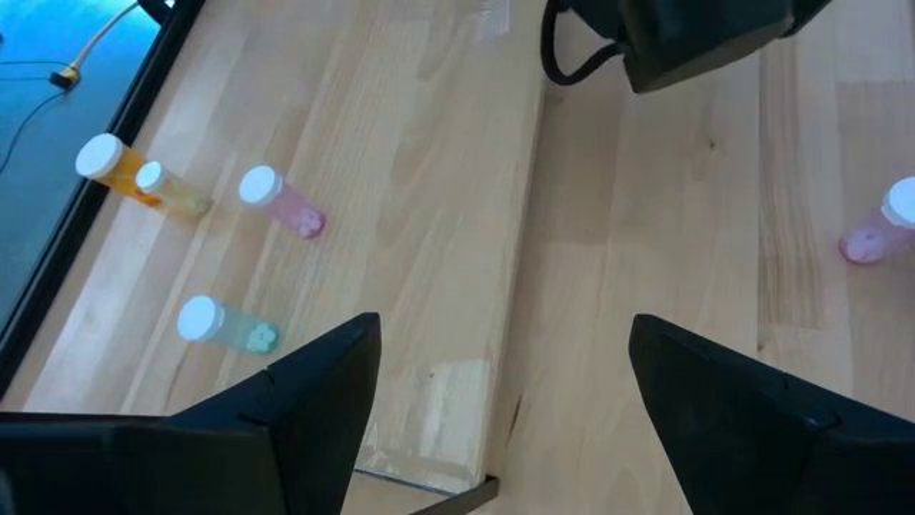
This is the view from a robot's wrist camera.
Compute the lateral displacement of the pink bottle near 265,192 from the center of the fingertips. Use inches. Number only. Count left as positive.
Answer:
5.3
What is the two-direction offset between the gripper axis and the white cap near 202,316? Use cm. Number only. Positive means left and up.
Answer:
[16.1, -6.6]
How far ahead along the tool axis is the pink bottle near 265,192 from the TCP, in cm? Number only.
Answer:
19.1
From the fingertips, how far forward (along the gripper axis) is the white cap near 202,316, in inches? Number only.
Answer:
5.7
